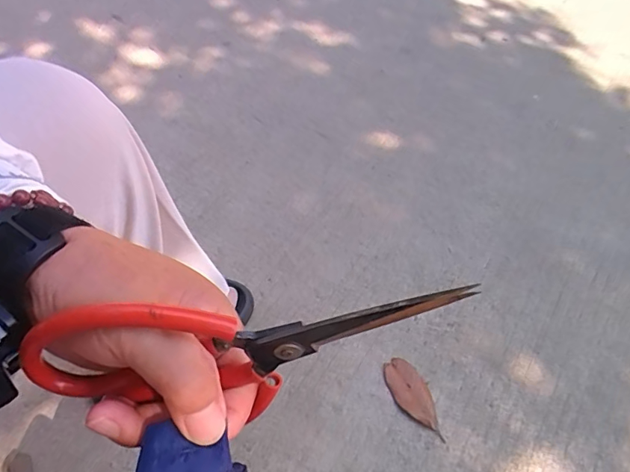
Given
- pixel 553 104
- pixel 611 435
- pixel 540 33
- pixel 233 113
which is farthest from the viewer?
pixel 540 33

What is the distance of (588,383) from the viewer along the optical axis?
78.2 cm

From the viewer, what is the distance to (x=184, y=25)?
1.287 meters

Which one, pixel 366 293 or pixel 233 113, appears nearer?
pixel 366 293

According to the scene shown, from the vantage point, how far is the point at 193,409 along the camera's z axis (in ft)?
0.593

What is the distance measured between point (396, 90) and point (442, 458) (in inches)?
35.49

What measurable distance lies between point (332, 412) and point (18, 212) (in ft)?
1.961

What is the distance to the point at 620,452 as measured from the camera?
0.720m

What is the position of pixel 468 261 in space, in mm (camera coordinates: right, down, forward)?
(295, 48, 896)

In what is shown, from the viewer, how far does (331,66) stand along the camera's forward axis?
1.227 metres

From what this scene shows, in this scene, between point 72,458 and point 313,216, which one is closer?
point 72,458

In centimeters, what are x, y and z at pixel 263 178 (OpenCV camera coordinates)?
(-11.0, -12.1, 97.8)

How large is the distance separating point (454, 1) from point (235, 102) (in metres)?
0.902

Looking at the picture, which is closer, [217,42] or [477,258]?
[477,258]

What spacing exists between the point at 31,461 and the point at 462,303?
28.17 inches

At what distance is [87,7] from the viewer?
1.299m

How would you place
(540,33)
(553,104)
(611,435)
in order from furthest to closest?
(540,33), (553,104), (611,435)

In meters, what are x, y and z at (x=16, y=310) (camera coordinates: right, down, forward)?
(-0.131, 0.033, 0.198)

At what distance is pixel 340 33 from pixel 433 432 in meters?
1.108

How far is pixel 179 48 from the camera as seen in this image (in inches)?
47.37

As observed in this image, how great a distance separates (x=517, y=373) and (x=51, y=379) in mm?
745

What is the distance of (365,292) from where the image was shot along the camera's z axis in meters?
0.843

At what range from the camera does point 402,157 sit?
104.8 centimetres
